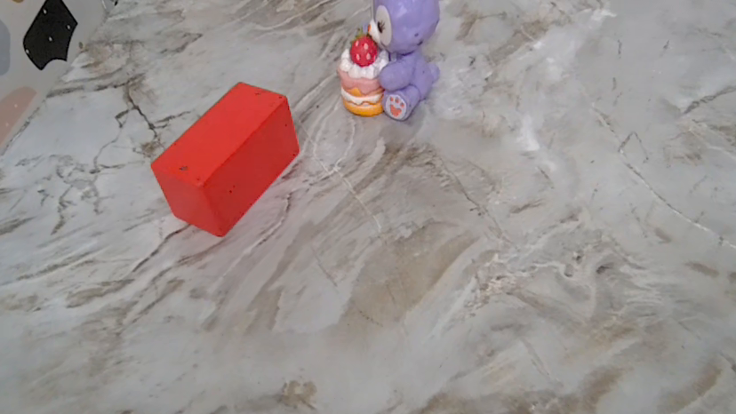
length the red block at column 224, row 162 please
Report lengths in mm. About 64 mm.
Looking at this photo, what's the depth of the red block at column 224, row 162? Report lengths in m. Approximately 0.233 m.
